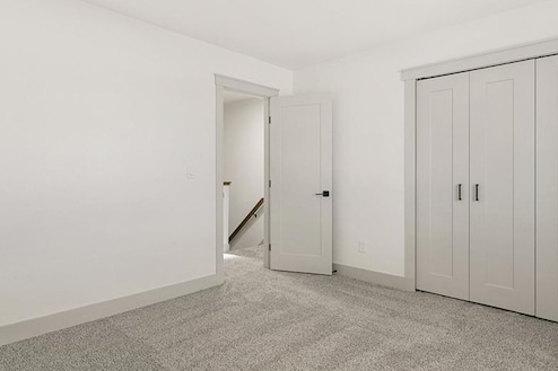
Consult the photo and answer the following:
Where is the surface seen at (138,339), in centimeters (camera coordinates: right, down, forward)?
(-95, 105, 247)

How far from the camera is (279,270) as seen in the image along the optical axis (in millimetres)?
4363

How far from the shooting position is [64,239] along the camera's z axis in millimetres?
2674

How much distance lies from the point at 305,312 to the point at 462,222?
1634 mm

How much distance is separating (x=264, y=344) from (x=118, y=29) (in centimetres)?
267

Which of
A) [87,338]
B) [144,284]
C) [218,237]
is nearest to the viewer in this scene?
[87,338]

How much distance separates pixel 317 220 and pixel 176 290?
1715mm

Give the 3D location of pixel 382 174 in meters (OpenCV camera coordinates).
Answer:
(1.07, -0.12, 3.84)

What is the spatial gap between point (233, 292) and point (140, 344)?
47.1 inches

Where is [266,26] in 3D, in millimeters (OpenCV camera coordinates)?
(-117, -1411, 3263)

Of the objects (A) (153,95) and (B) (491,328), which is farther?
(A) (153,95)

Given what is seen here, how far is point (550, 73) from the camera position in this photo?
9.33ft

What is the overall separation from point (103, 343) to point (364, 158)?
2938 mm

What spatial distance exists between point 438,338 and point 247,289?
177 cm

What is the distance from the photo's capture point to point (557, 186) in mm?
2835

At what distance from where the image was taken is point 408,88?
143 inches

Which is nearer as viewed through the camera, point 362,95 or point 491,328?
point 491,328

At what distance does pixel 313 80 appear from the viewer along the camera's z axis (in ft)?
14.5

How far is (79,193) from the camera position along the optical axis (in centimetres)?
274

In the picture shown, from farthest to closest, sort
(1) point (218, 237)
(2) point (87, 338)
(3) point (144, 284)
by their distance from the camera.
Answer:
(1) point (218, 237) > (3) point (144, 284) > (2) point (87, 338)

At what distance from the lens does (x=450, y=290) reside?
3417 mm

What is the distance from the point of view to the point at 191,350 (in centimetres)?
232
